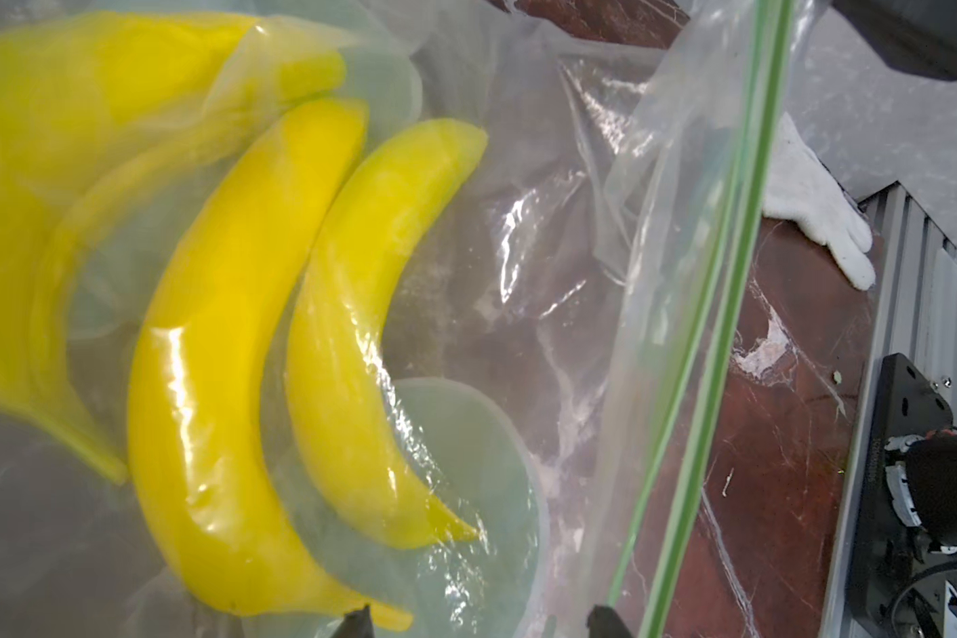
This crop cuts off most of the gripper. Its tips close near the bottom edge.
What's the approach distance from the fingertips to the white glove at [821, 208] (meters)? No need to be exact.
0.31
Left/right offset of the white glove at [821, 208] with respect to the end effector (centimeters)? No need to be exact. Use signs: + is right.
26
